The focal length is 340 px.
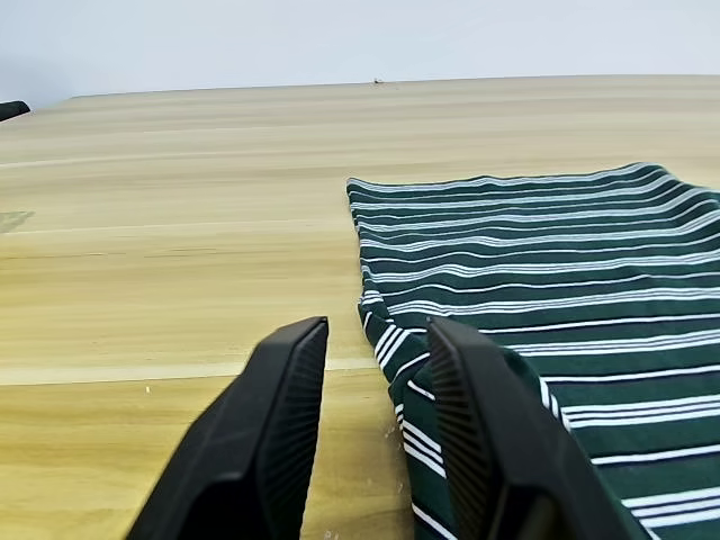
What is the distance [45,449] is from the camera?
0.136 meters

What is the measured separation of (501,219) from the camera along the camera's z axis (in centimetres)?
26.2

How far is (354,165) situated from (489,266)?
0.208 m

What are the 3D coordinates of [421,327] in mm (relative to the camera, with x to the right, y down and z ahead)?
(29, 18, 176)

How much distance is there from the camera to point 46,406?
0.494ft

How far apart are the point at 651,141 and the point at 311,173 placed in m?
0.401

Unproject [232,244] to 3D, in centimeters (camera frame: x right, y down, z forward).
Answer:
(-9.9, -3.6, 25.2)

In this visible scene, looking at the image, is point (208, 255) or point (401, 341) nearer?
point (401, 341)

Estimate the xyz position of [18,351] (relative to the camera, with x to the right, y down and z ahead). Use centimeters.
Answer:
(-18.0, 3.0, 17.5)

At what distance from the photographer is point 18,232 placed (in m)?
0.268

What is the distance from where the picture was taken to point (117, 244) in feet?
0.831

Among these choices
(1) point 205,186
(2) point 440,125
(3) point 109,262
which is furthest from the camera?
(2) point 440,125

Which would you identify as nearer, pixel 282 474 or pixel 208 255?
pixel 282 474

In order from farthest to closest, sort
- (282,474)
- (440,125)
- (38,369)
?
(440,125) > (38,369) > (282,474)

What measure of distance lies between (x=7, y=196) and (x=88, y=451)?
329 millimetres

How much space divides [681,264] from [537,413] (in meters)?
0.232

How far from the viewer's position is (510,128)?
44.3cm

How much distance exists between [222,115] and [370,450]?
21.55 inches

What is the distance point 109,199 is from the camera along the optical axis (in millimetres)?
310

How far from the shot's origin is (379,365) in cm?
16.1

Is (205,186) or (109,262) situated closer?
(109,262)

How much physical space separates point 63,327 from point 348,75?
680mm

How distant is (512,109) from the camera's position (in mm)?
513
